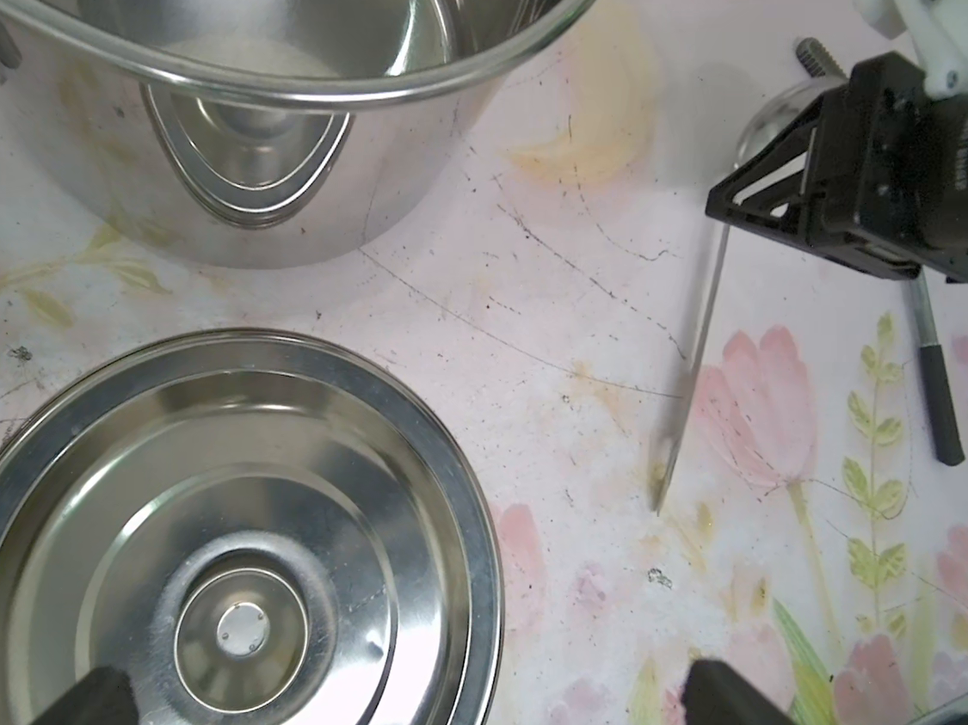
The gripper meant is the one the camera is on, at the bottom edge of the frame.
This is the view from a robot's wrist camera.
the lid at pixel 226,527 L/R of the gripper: Left
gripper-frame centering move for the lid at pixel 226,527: 8.5 centimeters to the left; 9.6 centimeters down
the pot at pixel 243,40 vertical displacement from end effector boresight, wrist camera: 9.5 centimeters up
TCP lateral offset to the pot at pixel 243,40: 9.1 centimeters to the left
